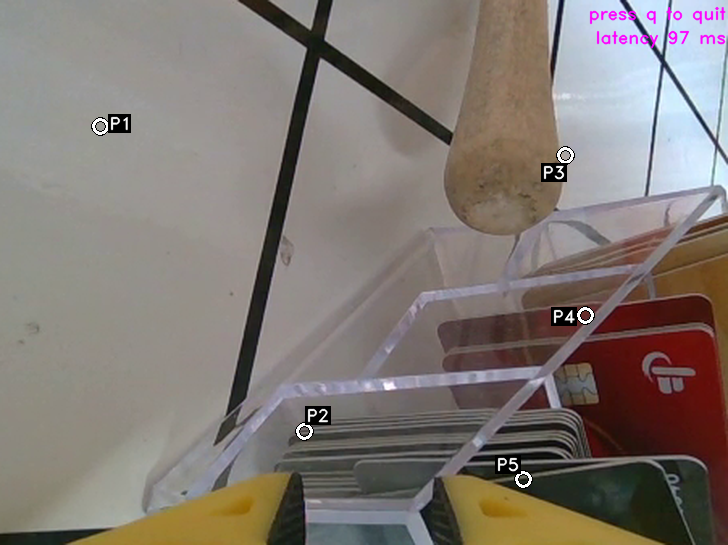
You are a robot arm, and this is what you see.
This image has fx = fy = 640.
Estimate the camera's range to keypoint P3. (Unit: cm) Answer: 22.3
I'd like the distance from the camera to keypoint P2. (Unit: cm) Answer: 11.9
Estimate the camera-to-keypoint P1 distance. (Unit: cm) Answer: 10.1
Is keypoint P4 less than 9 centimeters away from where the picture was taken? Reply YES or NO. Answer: NO
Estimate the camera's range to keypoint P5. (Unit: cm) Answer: 9.6
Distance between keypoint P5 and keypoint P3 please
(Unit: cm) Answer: 15.4
